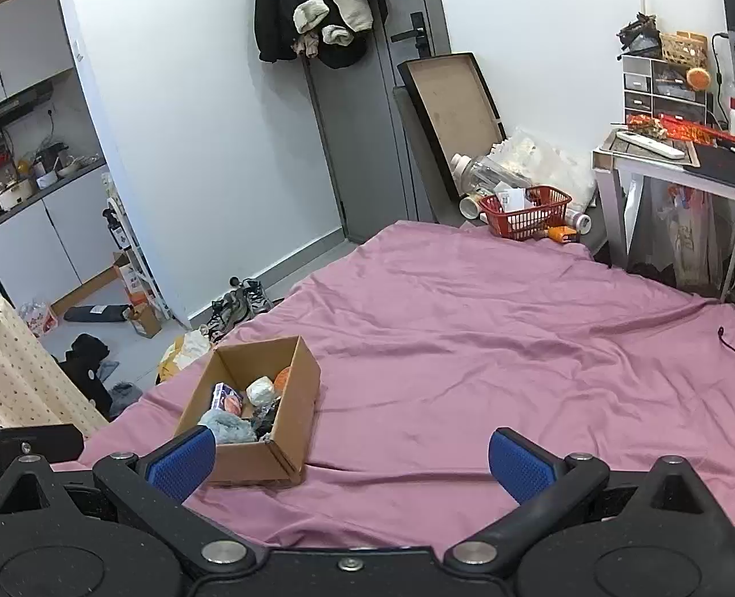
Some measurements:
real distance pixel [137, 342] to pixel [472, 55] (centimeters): 173.7
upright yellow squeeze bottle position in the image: Not in this picture
